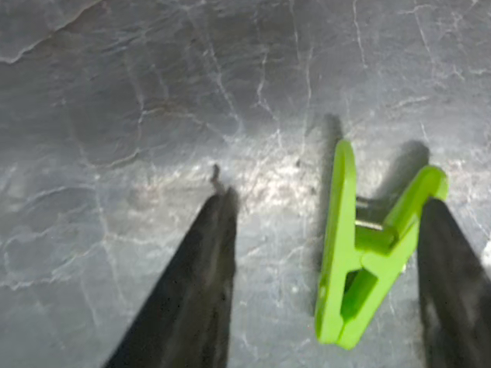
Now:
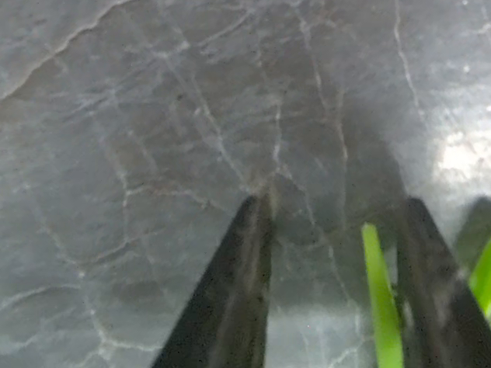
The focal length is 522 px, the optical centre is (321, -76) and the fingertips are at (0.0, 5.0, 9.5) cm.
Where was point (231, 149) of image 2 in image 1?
[226, 84]
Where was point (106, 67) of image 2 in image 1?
[140, 13]
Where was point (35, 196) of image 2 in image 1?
[69, 110]
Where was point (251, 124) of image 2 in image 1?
[243, 66]
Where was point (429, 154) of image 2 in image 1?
[368, 98]
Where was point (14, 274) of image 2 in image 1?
[41, 174]
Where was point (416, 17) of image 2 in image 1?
out of view
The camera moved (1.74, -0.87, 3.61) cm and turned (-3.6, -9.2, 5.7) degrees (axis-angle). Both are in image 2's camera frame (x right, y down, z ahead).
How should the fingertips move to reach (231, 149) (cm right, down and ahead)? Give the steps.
Same point in image 1: (226, 84)
Lens distortion: small
Corrected for the turn = (226, 84) rotated by (3.6, 9.2, -5.7) degrees = (326, 51)
Disparity in y = 51 - 149 = -98 px
Pixels from centre = 51 - (-76) = 127 px
Depth = (focal length * move down - pixels from centre * move ahead) / disparity = (522 * (-0.87) - 127 * 3.61) / (-98) = (-454.14 - 458.47) / (-98) = -912.61 / (-98) = 9.3 cm
Right of the camera: about -1.6 cm
Down from the camera: about 3.8 cm
From the fingertips = (right, down, depth) - fingertips = (-1.6, 3.8, 9.3) - (0.0, 5.0, 9.5) = (-1.6, -1.2, -0.2) cm
Between the fingers? maybe
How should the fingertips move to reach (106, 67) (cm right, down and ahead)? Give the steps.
Same point in image 1: (140, 13)
Lens distortion: small
Corrected for the turn = (140, 13) rotated by (3.6, 9.2, -5.7) degrees = (238, -11)
Disparity in x = 238 - 106 = 132 px
Pixels from centre = 238 - 321 = -83 px
Depth = (focal length * move right - pixels from centre * move ahead) / disparity = (522 * 1.74 - (-83) * 3.61) / 132 = (908.28 - (-299.63)) / 132 = 1207.91 / 132 = 9.2 cm
Right of the camera = (x - centre x) * depth / focal length = (106 - 321) * 9.2 / 522 = -3.8 cm
Down from the camera = (y - centre y) * depth / focal length = (67 - (-76)) * 9.2 / 522 = 2.5 cm
From the fingertips = (right, down, depth) - fingertips = (-3.8, 2.5, 9.2) - (0.0, 5.0, 9.5) = (-3.8, -2.5, -0.3) cm
Between the fingers? no
